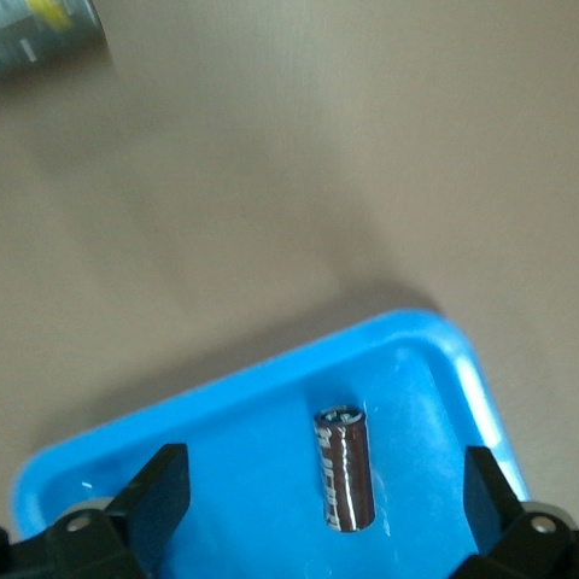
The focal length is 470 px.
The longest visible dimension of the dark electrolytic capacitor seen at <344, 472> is 0.07 m.
